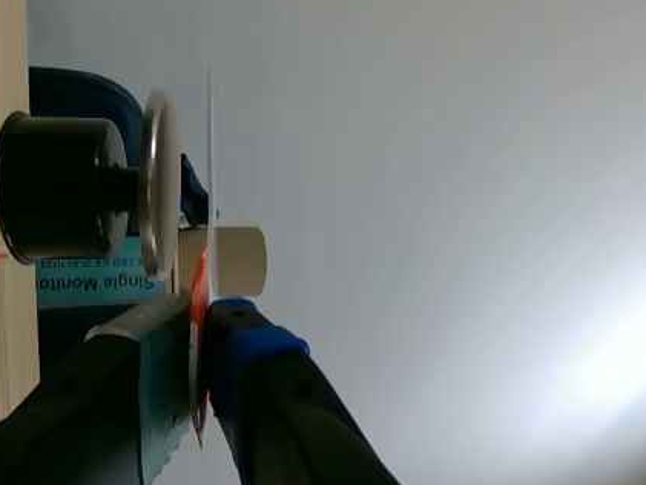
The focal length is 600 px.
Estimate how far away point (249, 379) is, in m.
0.100
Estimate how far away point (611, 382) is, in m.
1.570
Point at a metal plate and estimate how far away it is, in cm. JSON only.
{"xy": [155, 184], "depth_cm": 13.7}
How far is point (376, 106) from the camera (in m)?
0.950
